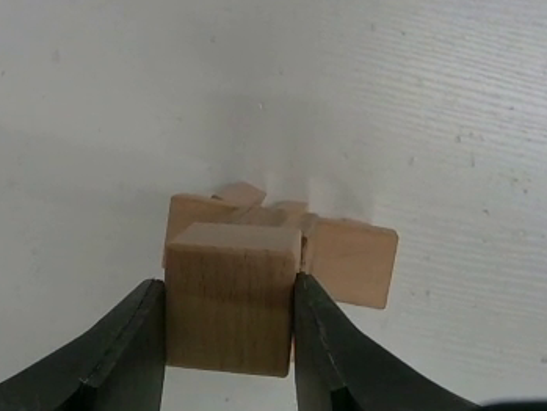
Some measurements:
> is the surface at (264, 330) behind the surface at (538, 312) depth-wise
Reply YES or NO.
NO.
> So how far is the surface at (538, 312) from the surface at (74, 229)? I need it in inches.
9.9 inches.
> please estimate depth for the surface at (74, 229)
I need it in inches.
13.5 inches.
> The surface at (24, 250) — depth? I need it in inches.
13.7 inches.
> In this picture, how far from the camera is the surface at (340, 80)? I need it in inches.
12.5 inches.
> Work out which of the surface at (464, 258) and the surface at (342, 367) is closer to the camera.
The surface at (342, 367).
